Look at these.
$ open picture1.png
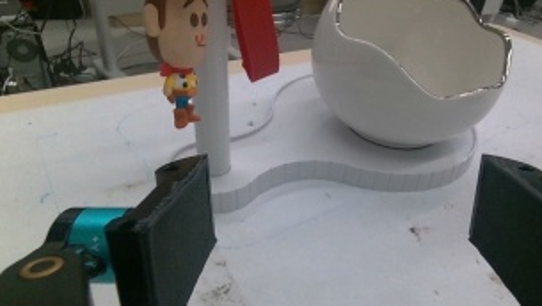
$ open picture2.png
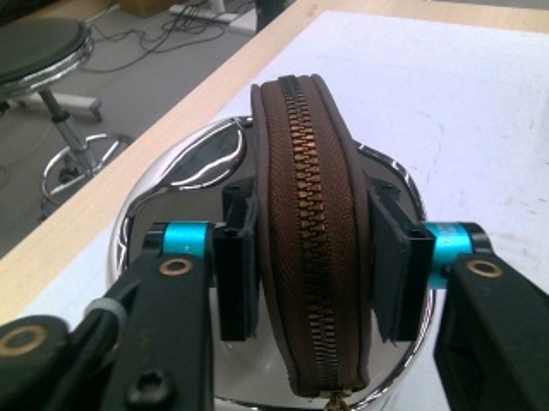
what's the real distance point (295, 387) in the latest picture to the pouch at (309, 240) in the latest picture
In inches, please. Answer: approx. 1.8 inches
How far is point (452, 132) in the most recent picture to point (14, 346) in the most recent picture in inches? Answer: approx. 13.0 inches
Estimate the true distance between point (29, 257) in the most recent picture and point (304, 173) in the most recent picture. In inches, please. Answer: approx. 11.1 inches
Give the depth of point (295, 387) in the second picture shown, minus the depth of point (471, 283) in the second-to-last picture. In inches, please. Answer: -3.4 inches
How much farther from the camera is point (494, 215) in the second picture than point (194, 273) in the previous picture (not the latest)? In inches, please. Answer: 6.3 inches
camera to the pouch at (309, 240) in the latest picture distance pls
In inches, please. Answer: approx. 3.6 inches
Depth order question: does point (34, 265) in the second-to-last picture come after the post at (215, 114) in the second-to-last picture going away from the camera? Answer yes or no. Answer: no
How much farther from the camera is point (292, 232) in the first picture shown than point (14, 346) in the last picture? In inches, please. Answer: 6.4 inches
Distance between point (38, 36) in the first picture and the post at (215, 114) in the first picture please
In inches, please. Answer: approx. 54.7 inches
